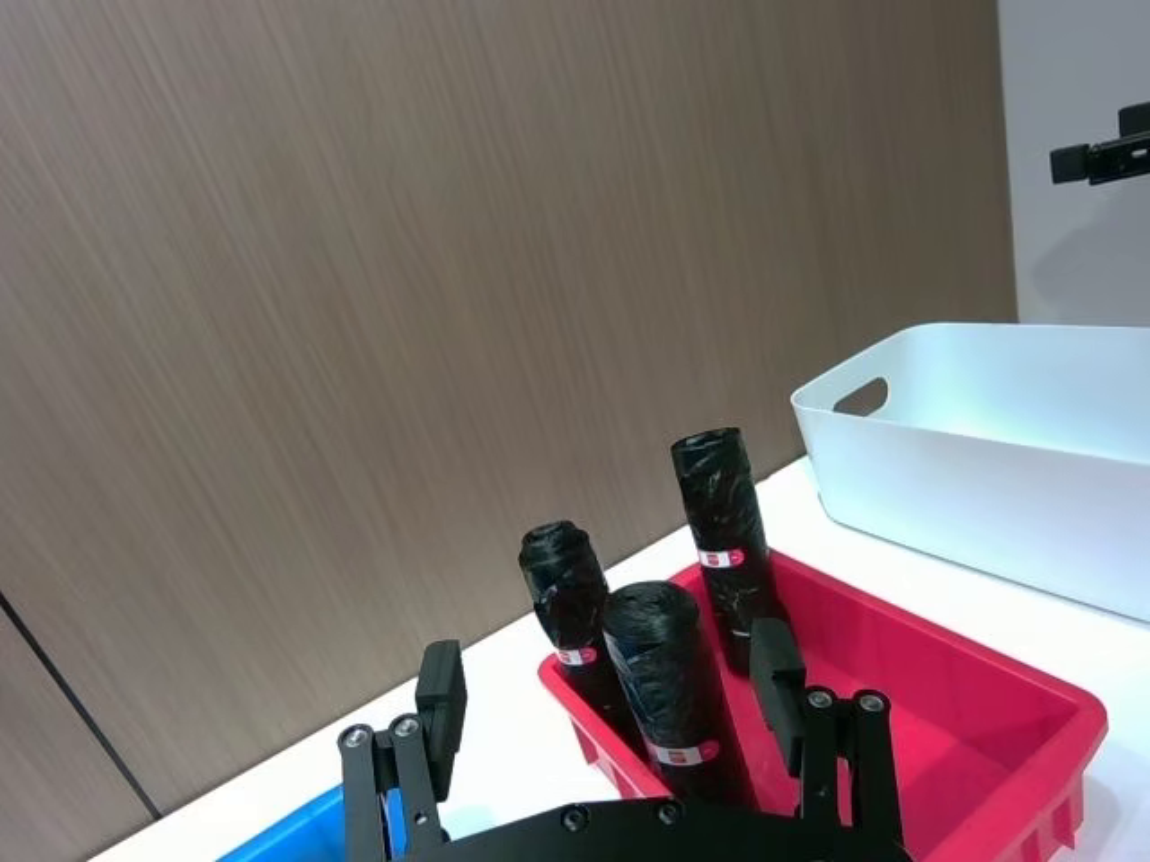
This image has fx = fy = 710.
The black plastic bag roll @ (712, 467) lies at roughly 427 mm from the camera.
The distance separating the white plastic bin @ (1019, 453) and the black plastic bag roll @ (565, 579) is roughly 286 mm.
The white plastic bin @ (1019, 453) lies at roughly 425 mm from the camera.
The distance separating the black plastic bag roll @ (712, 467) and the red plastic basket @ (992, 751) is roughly 203 mm.
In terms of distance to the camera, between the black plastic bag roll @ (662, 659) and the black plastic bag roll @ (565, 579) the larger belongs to the black plastic bag roll @ (565, 579).
